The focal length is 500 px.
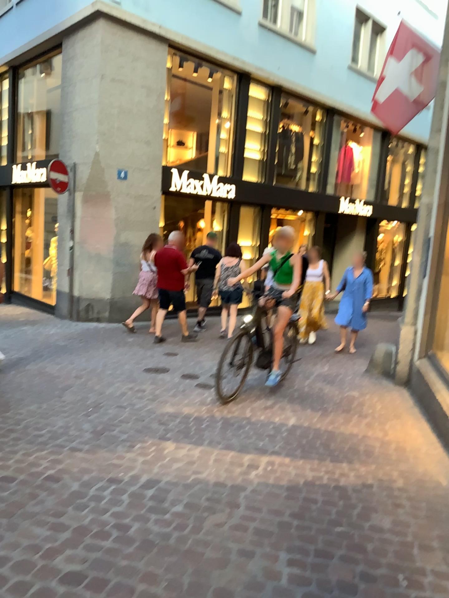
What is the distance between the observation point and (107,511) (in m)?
2.54

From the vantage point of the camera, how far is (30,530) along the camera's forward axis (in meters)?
2.31

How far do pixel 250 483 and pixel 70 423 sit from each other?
153cm

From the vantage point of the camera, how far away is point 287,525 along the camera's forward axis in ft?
8.35

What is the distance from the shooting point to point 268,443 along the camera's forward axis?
146 inches

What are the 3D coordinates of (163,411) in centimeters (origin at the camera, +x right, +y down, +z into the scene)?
(-51, 102, 427)

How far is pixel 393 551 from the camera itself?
2.38 metres

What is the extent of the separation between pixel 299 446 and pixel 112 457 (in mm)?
1382

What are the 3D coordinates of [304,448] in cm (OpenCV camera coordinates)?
(59, 115, 367)

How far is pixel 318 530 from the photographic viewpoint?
2.52 m

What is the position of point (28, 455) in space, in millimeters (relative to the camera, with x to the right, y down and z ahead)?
(-1230, 1027, 3129)

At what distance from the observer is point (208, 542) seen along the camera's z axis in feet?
7.66

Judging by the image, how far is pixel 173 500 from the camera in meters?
2.72

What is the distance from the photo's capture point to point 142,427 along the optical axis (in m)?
3.82

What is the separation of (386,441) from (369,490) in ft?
3.32
